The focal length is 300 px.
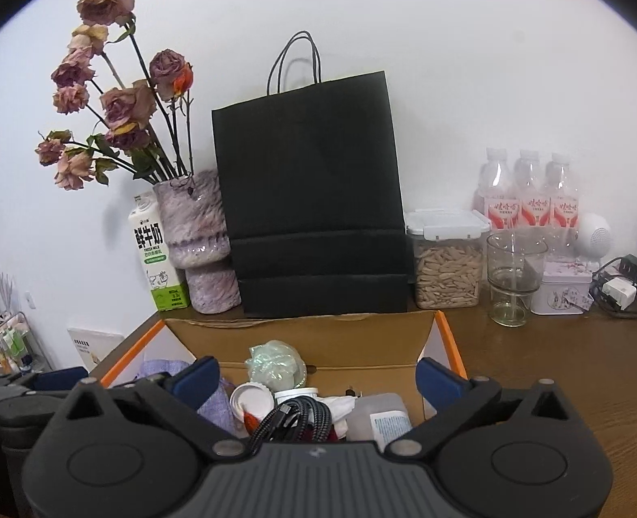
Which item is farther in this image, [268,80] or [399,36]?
[268,80]

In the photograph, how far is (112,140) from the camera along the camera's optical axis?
322 millimetres

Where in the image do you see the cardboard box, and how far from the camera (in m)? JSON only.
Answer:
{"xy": [302, 334], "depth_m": 0.314}

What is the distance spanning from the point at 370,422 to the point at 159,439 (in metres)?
0.156

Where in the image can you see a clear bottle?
(379, 413)

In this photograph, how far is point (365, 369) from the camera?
0.316 metres

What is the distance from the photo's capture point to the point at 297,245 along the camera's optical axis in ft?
1.396

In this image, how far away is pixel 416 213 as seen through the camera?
45.9 centimetres

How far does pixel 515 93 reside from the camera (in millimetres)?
360

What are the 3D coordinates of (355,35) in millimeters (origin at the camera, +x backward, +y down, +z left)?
(-391, -368, -59)

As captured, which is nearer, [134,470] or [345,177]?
[134,470]

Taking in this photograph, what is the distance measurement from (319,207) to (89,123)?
668mm

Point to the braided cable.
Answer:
(296, 417)

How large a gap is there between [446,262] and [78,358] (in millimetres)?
1443

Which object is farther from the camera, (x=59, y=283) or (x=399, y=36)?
(x=59, y=283)

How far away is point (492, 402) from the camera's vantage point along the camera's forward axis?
0.068 metres

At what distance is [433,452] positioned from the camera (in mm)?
51

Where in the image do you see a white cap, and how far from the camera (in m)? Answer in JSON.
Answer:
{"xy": [251, 401], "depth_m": 0.254}

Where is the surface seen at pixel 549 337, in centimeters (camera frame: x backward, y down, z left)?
(-29.6, 9.3, -29.9)

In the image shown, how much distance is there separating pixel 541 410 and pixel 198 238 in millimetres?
469

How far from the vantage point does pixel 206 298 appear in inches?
19.57
